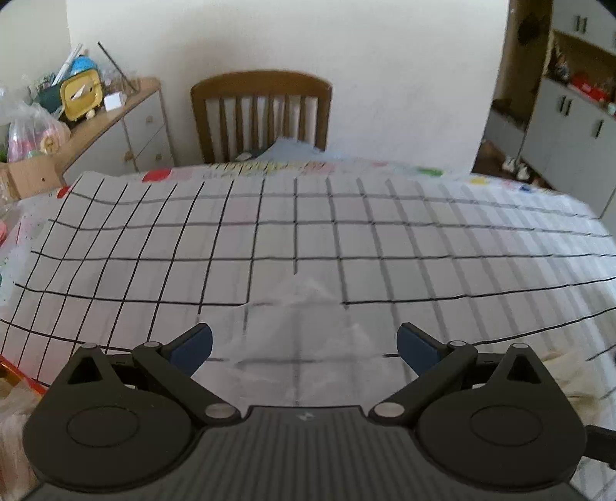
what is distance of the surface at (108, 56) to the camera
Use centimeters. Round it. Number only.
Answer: 58
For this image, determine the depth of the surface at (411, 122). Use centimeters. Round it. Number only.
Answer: 96
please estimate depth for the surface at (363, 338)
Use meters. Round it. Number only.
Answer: 0.20
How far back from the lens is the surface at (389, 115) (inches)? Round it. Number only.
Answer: 37
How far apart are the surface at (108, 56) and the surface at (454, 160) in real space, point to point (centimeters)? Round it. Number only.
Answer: 138
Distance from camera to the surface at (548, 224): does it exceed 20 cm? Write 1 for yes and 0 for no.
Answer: 1
